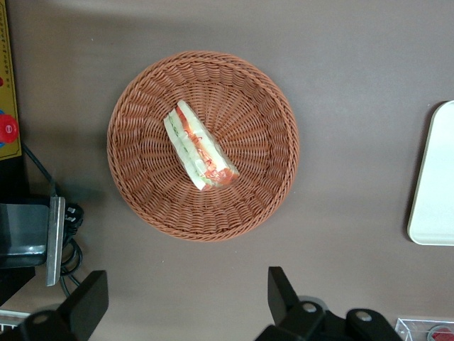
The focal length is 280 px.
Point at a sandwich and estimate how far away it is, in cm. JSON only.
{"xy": [198, 148], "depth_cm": 37.3}
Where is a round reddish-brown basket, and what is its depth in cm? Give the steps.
Pixel: (128, 142)
Endpoints: (107, 146), (299, 146)
Size in the image = 299 - 107 = 192 px
Physical size ≈ 29.3 cm
Depth = focal length × physical size / size in the image = 280 × 29.3 / 192 = 42.7 cm
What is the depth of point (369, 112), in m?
0.467
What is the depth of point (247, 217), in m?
0.461
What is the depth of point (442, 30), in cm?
44.0
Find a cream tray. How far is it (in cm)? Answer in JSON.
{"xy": [434, 192], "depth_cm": 50.2}
